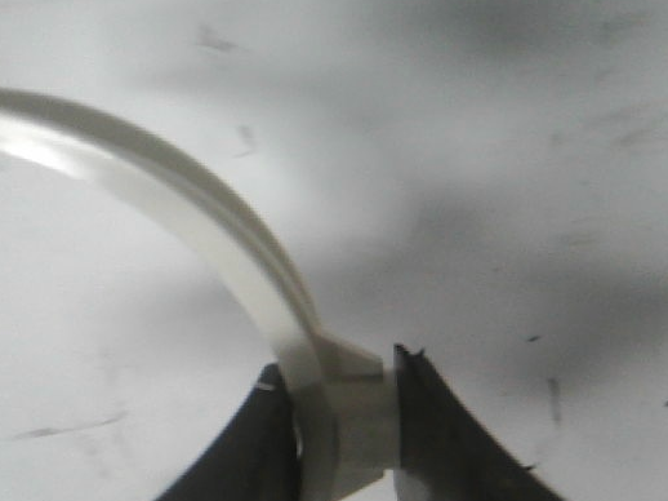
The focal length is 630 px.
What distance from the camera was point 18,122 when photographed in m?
0.091

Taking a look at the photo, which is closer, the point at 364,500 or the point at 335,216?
the point at 335,216

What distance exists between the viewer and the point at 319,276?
0.578 feet

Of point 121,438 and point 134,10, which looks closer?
point 134,10

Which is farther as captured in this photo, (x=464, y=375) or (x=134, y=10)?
(x=464, y=375)

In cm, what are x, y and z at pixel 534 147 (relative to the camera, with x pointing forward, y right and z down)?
(16.9, 5.3, -2.7)

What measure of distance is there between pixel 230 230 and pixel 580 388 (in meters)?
0.133

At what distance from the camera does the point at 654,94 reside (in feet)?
0.547

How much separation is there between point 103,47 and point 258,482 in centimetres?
12.4

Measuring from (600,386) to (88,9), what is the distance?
17.3 centimetres

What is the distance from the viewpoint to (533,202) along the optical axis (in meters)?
0.173

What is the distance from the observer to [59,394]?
18.3 cm

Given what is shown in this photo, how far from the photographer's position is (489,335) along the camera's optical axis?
0.182 m

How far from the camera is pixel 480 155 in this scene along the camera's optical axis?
0.169m

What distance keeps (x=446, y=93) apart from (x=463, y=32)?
1.5 centimetres

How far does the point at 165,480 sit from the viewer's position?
0.627 ft

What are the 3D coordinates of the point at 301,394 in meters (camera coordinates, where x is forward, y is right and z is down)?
(0.105, -0.005, 0.024)

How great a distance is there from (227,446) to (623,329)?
5.42 inches

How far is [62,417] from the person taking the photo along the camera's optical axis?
0.185 metres

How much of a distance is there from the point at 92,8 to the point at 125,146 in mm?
82

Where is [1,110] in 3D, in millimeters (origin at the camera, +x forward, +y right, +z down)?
(91, -47, -20)
